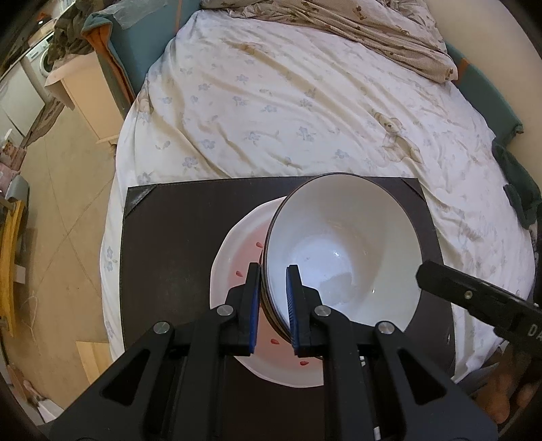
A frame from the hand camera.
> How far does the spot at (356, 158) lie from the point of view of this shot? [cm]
Approximately 32.0 cm
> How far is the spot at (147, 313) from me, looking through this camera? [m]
Approximately 0.194 m
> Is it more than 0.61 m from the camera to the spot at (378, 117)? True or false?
False
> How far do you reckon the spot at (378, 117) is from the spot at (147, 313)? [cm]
Approximately 52.8 cm
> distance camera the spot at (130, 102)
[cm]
Approximately 31.4 cm
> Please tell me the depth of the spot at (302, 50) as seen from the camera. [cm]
Approximately 45.5 cm
